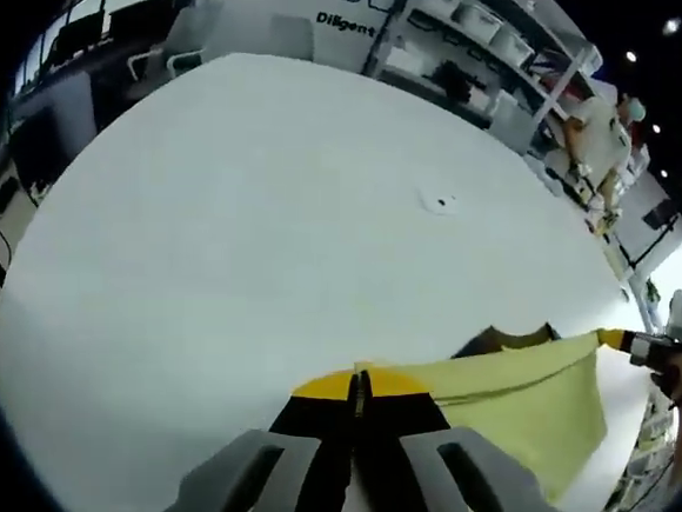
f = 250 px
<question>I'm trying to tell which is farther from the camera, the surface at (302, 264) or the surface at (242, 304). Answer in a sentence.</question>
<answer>The more distant is the surface at (302, 264).</answer>
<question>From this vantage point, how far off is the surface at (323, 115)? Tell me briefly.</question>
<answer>Approximately 0.342 metres.</answer>
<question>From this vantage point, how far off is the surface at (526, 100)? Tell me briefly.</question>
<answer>About 1.802 metres.</answer>
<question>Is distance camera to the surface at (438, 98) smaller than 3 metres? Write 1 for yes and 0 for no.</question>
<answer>1</answer>
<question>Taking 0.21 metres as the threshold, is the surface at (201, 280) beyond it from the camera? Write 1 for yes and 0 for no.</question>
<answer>0</answer>
